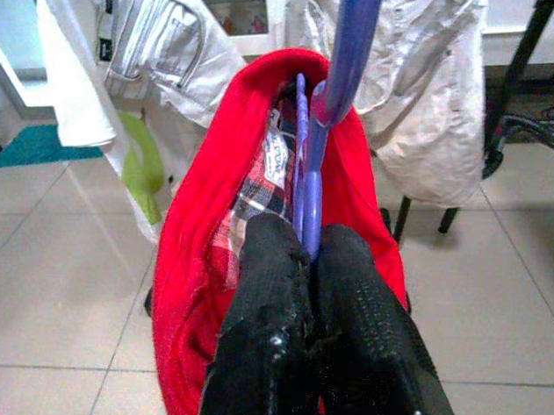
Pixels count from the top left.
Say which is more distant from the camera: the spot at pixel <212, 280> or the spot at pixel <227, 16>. the spot at pixel <227, 16>
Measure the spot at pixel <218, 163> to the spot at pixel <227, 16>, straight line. 110.1 centimeters
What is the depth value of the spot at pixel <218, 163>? 14.5 centimeters
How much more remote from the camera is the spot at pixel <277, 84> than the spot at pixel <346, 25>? 10.5 centimeters
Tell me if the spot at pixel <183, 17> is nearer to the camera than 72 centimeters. yes
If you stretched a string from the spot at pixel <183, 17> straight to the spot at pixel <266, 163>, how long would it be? 42.4 centimeters
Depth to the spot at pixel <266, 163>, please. 15.2 centimeters
